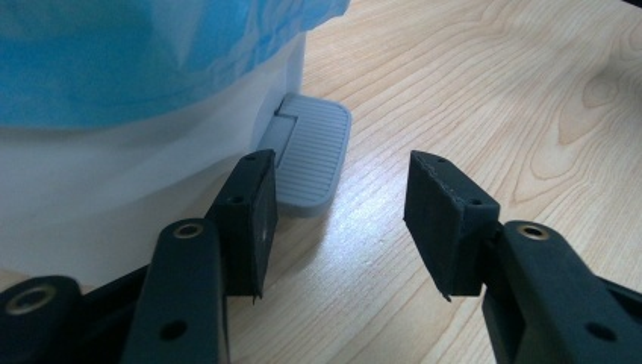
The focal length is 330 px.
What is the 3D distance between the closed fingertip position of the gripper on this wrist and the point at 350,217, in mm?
61

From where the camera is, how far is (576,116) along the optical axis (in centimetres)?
23.7

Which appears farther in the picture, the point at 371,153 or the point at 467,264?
the point at 371,153

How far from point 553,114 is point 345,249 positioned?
0.191m

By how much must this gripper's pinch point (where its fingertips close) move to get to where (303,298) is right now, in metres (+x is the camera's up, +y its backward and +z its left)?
(-0.049, -0.033, 0.018)

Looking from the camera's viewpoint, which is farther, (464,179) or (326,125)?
(326,125)

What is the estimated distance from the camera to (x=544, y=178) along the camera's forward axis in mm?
198

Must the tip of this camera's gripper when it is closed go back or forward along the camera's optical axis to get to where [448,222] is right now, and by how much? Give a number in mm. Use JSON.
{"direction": "back", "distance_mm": 28}

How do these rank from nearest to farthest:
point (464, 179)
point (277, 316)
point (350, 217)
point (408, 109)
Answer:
point (464, 179)
point (277, 316)
point (350, 217)
point (408, 109)

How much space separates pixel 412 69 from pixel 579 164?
0.129 meters

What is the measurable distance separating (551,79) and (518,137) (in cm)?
8.7

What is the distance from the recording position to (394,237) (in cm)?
16.6

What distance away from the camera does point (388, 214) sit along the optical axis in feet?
0.569

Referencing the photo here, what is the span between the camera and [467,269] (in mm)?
83

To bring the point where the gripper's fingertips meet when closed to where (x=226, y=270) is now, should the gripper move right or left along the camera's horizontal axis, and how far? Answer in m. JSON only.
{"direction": "left", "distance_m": 0.032}

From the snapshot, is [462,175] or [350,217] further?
[350,217]

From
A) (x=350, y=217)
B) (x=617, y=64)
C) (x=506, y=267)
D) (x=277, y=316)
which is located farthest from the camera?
(x=617, y=64)

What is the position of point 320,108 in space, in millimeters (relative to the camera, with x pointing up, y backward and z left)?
(40, -178, 1)

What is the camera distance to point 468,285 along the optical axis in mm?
84

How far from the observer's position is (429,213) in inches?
3.83

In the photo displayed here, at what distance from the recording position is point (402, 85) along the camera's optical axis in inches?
9.38

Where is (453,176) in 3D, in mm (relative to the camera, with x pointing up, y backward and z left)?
(2, -93, -37)

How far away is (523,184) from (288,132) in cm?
14.2

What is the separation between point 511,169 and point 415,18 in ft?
0.576

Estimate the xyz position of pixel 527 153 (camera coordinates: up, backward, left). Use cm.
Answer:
(1.8, -20.9, -13.2)

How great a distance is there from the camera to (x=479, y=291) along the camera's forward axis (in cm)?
8.5
